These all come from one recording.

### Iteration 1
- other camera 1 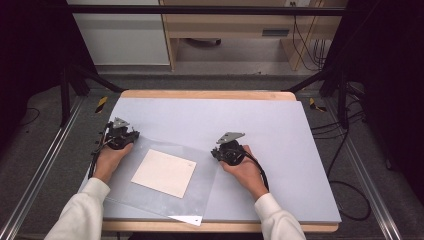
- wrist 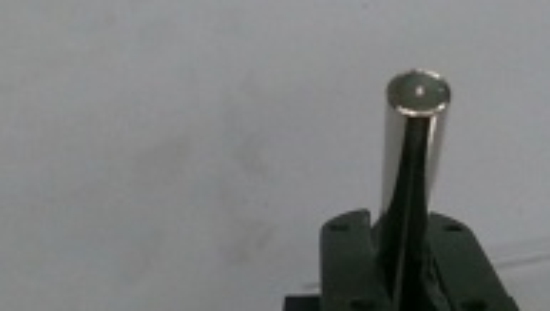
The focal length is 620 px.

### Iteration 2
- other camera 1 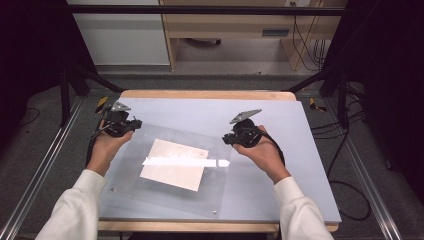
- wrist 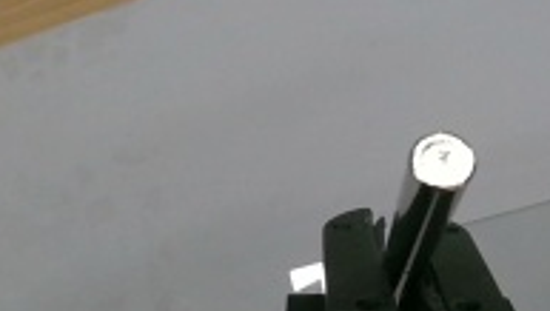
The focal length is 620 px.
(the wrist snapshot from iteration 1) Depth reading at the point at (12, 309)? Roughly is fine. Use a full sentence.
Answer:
The distance between the lens and the point at (12, 309) is 5 inches.
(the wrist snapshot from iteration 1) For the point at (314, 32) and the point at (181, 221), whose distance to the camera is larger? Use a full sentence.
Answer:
Between the point at (314, 32) and the point at (181, 221), the object deeper in the scene is the point at (314, 32).
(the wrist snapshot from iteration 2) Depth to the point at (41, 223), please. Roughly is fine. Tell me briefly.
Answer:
The point at (41, 223) sits 10 inches from the camera.
